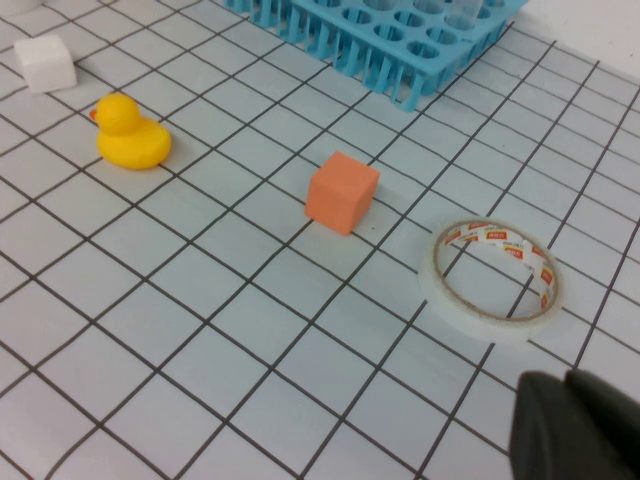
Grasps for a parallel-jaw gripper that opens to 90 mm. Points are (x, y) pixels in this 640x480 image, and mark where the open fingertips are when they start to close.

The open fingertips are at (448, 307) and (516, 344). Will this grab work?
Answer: No

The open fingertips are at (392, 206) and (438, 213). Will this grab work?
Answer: No

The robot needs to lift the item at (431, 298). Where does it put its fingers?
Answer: [[521, 302], [567, 329]]

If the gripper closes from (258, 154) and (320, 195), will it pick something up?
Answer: No

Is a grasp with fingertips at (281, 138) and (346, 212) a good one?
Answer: No

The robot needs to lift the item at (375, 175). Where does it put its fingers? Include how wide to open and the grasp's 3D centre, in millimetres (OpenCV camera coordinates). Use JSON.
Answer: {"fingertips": [[304, 184], [374, 224]], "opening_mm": 59, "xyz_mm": [19, -30, 430]}

